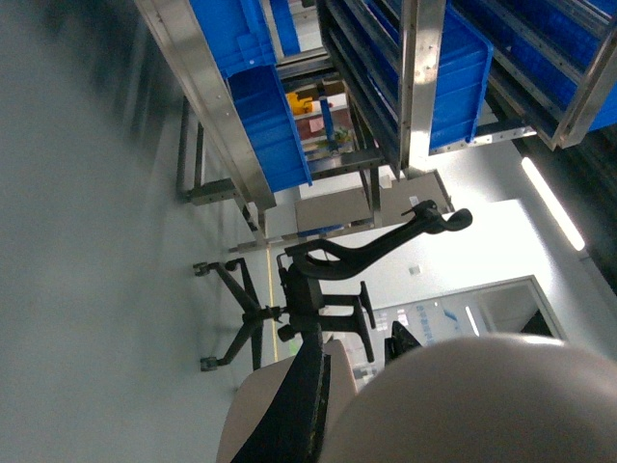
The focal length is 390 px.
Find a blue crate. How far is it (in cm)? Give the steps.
Position in the image: (271, 105)
Opposite edges: (249, 137), (294, 121)
Apparent size = sqrt((294 - 249)^2 + (137 - 121)^2) = 48 px
Actual size ≈ 15.0 cm
Distance from the camera = focal length * actual size / apparent size = 390 * 15.0 / 48 = 121.9 cm
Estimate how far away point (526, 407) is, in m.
0.063
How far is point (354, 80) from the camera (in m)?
1.675
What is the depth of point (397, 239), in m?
1.490
